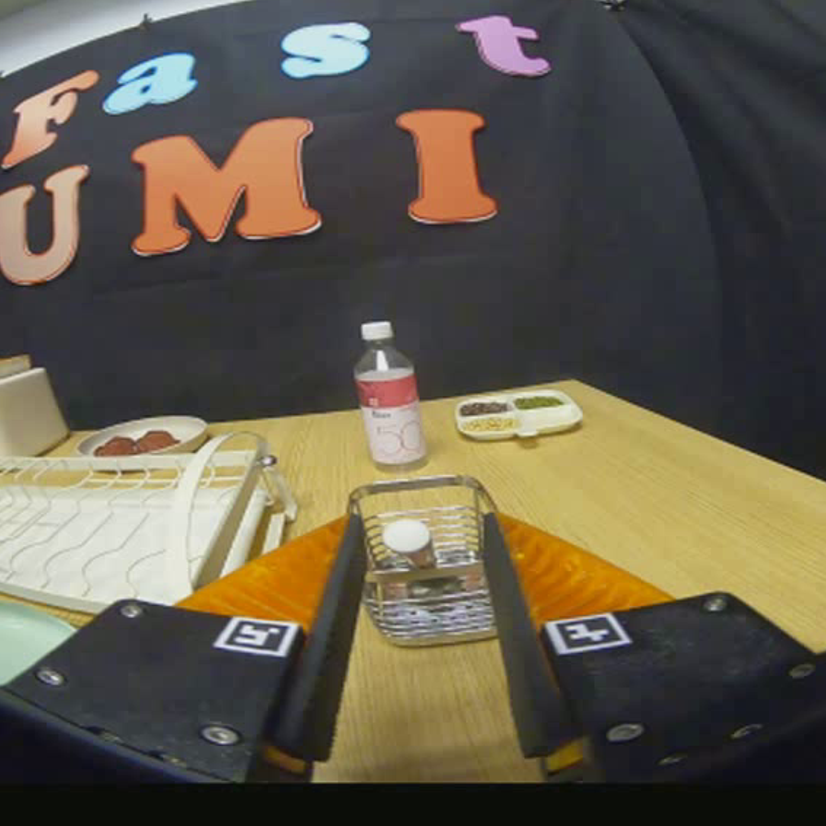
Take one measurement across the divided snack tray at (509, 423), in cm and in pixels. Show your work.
Physical size ≈ 16.1 cm
Edge pixels: (456, 417), (579, 411)
Size in pixels = √((579 - 456)² + (417 - 411)²) = 123 px
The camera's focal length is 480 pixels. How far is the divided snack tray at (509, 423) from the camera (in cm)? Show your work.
Distance = focal length · physical size / size in pixels = 480 · 16.1 / 123 = 62.8 cm
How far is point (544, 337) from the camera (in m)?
0.836
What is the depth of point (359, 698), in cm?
17.1
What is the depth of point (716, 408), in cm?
87.0
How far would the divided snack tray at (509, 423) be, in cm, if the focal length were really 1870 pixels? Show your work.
Distance = focal length · physical size / size in pixels = 1870 · 16.1 / 123 = 244.8 cm
